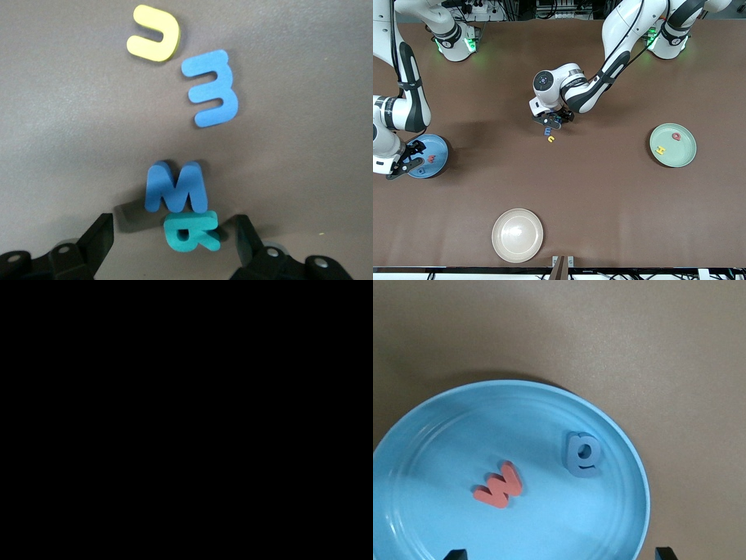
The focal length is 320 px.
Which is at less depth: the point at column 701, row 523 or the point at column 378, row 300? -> The point at column 378, row 300.
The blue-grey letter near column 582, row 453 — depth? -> 22.8 cm.
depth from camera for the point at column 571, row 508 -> 24.2 cm.
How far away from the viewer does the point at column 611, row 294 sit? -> 21.1 cm.
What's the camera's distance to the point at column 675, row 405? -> 23.2 cm.
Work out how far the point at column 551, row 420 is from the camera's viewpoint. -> 22.3 cm.
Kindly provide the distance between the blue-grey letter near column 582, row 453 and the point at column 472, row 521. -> 9.8 cm.
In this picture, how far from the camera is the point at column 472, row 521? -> 23.9 cm.
